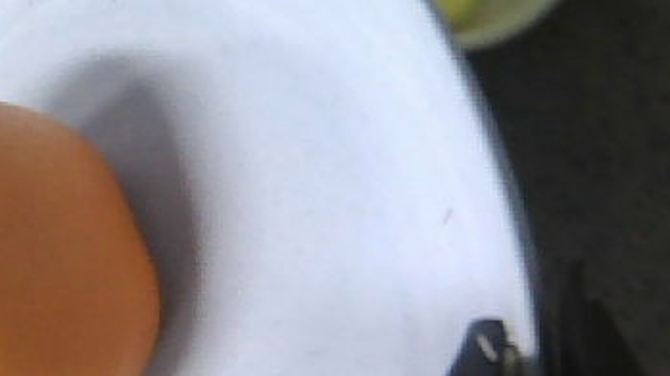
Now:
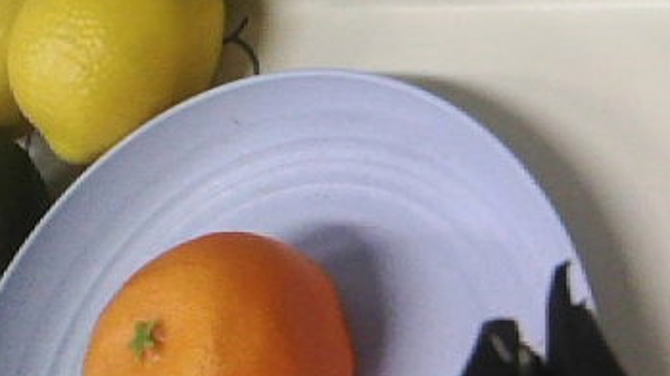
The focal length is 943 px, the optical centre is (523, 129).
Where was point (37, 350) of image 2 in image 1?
out of view
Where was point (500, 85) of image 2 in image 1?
out of view
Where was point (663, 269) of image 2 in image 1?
out of view
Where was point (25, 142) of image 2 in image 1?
out of view
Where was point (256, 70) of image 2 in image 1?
out of view
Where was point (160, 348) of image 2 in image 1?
out of view
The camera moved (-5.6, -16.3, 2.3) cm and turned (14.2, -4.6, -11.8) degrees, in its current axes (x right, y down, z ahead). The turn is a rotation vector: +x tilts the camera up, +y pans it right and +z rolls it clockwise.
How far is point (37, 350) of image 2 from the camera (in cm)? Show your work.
Match in image 1: out of view, so can't triangulate
Depth by eye: about 31.4 cm
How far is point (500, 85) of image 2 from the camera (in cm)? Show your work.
Match in image 1: out of view, so can't triangulate
Depth by eye: about 30.8 cm
